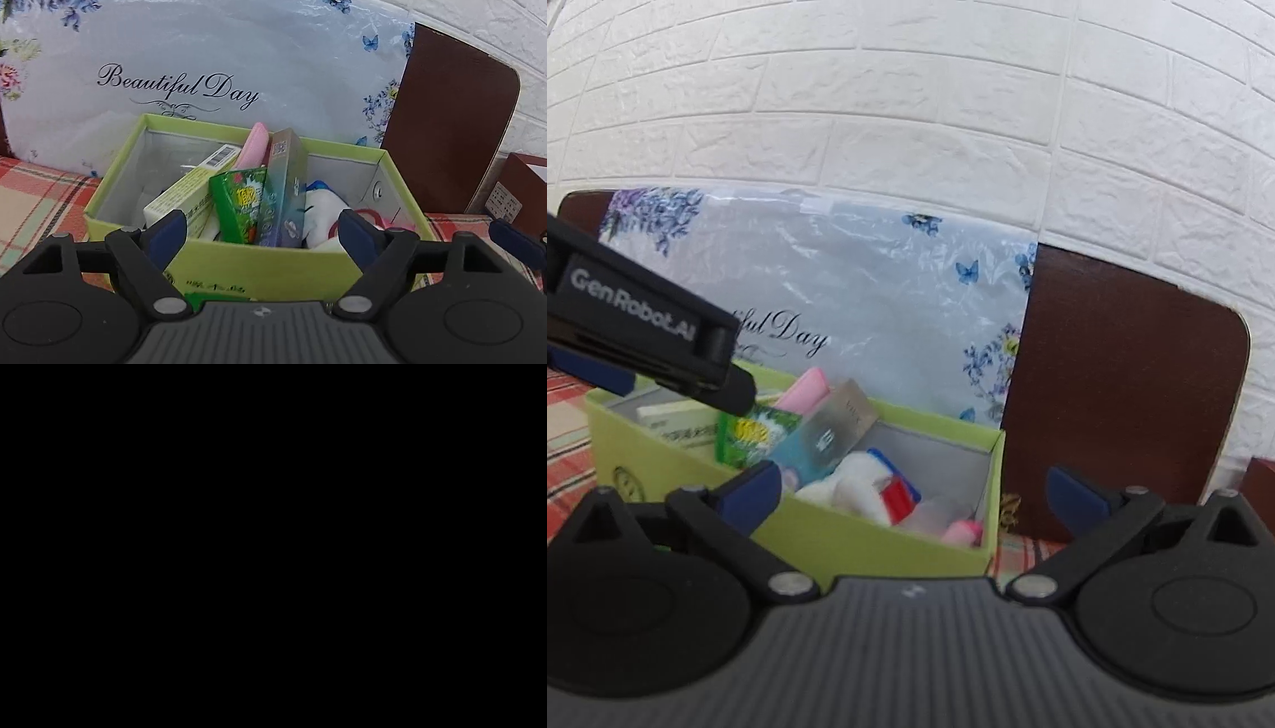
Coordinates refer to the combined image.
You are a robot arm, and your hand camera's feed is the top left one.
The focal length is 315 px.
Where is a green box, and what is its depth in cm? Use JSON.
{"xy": [257, 263], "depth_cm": 20.5}
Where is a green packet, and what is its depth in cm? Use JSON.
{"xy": [238, 204], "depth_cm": 24.4}
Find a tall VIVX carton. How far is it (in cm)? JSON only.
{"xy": [285, 190], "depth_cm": 26.0}
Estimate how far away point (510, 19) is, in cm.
30.5
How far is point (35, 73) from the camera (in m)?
0.286
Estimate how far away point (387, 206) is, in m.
0.316
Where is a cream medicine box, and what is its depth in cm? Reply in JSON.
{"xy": [182, 200], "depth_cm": 22.5}
